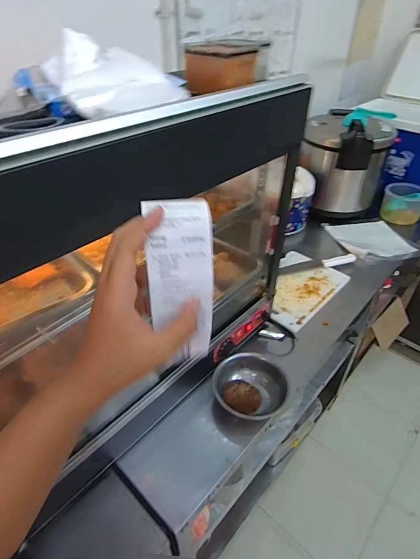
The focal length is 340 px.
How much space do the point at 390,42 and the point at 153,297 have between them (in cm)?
187.6

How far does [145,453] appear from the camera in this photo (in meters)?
0.73

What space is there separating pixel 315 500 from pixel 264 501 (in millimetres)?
184

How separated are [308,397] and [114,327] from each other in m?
1.03

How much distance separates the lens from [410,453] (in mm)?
1412

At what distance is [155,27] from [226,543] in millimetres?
1537

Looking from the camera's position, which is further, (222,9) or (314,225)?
(314,225)

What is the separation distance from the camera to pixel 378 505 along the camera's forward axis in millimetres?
1219

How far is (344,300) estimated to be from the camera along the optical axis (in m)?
1.07

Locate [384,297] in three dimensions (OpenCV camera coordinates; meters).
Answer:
(0.783, 0.080, 1.530)

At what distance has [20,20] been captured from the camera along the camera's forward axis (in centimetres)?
69.2

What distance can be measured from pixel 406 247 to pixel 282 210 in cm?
70.2

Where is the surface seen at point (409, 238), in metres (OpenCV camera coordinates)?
(0.831, -0.171, 1.417)

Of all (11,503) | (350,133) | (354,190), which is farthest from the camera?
(354,190)

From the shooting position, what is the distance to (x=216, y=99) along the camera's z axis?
493mm

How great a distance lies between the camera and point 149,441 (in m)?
0.75

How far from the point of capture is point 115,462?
2.323ft

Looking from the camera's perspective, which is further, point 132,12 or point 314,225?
point 314,225

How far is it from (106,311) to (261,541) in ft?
4.30

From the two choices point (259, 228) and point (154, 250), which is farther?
point (259, 228)

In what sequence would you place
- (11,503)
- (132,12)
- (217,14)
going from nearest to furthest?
(11,503) < (132,12) < (217,14)

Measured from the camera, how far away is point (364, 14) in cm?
146.9

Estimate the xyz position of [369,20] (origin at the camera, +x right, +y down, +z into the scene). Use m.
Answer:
(0.697, -1.135, 1.493)
